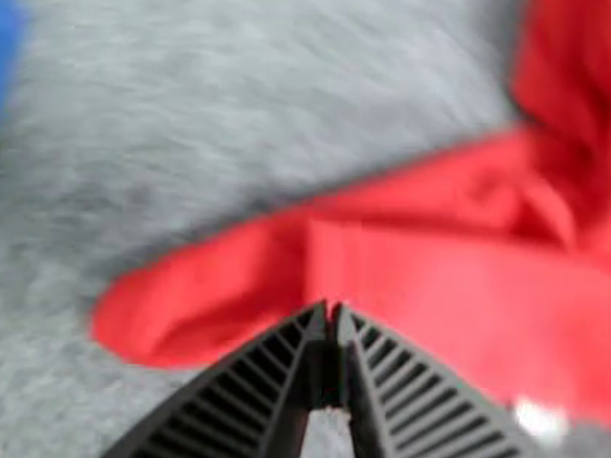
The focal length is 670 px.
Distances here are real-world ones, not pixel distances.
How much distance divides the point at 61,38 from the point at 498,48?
15.0 centimetres

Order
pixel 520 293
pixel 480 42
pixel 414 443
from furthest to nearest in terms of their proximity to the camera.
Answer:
1. pixel 480 42
2. pixel 520 293
3. pixel 414 443

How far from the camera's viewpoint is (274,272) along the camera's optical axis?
0.209m

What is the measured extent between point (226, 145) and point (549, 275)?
0.370ft

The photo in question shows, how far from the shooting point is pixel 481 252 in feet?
0.610

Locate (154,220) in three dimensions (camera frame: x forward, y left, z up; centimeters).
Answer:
(22.7, 4.9, 0.3)

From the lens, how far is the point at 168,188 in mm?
229

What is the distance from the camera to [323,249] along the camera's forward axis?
193mm

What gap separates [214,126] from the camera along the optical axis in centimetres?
23.1

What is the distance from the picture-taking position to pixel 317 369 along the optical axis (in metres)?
0.122

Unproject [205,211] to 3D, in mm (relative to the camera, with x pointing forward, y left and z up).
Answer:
(227, 33, 6)

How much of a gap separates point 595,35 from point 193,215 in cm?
14.2

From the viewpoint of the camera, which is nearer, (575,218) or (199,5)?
(575,218)

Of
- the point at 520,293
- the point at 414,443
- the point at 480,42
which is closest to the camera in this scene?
the point at 414,443

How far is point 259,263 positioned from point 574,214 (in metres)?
0.097

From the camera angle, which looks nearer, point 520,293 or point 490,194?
point 520,293

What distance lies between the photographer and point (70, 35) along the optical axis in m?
0.238

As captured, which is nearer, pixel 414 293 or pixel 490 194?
pixel 414 293

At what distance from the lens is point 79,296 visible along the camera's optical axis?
0.225 metres

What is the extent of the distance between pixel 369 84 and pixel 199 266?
0.277 feet

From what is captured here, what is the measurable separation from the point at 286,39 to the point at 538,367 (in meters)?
0.136

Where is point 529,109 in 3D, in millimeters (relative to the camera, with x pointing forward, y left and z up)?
(223, -76, 40)

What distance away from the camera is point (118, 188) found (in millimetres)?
230
